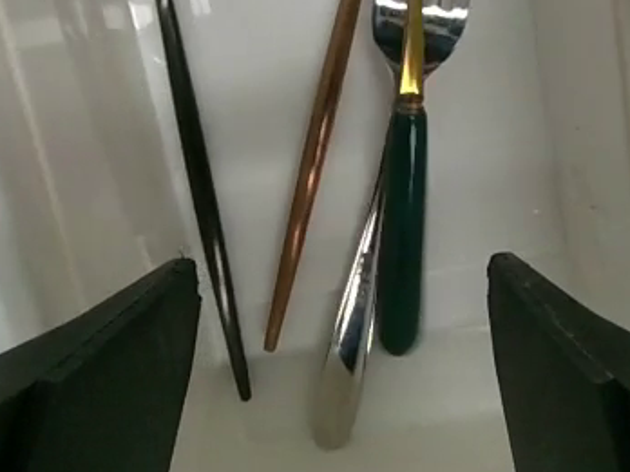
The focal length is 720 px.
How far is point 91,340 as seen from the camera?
0.10 metres

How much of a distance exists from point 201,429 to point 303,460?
0.04 metres

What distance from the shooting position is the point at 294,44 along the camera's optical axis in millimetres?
220

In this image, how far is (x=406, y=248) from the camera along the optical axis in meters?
0.23

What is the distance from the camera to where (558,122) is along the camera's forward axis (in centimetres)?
20.8

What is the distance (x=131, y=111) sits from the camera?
216mm

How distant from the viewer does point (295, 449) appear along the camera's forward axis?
0.844ft

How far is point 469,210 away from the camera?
229mm

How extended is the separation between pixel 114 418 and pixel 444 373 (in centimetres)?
16.0

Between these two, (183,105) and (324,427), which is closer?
(183,105)

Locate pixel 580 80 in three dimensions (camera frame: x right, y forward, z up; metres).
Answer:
(0.066, 0.173, 0.039)

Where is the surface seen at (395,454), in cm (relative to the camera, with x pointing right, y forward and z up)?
(2.8, 24.8, -7.4)

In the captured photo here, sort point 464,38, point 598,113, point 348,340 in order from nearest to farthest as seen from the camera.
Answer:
1. point 598,113
2. point 464,38
3. point 348,340

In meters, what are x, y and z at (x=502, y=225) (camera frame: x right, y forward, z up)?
(0.061, 0.229, 0.004)

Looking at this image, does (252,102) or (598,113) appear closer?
(598,113)

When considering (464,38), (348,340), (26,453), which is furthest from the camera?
(348,340)

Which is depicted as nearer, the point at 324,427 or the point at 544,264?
the point at 544,264

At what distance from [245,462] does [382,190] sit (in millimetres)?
106

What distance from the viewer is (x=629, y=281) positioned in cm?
16.6

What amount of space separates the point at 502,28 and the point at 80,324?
0.516 feet

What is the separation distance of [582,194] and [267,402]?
5.06 inches

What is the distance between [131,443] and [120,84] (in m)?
0.13

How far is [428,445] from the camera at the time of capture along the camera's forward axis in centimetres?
24.6
